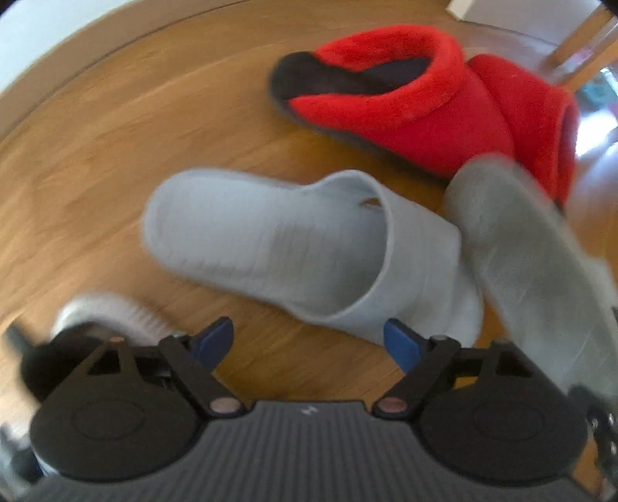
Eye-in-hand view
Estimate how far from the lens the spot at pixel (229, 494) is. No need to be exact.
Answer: Roughly 3cm.
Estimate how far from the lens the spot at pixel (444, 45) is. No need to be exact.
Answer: Roughly 16cm.
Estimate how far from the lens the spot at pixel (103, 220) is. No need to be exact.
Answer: Roughly 17cm.
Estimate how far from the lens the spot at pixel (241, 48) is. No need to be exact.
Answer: Roughly 23cm.
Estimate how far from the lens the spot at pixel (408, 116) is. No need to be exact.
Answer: Roughly 17cm.
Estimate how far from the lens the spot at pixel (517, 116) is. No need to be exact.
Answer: Roughly 22cm.
